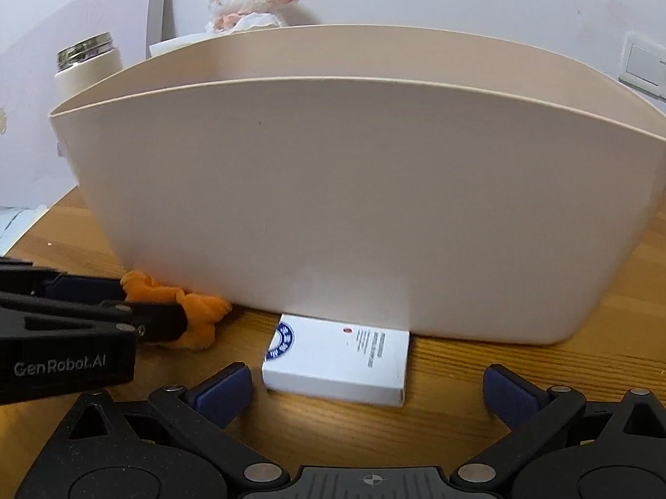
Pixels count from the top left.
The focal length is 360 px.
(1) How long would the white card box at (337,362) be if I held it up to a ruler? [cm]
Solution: 6 centimeters
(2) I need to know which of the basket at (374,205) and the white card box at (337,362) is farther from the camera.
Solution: The white card box
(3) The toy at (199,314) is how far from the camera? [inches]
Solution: 6 inches
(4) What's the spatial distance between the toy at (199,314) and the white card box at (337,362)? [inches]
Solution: 3 inches
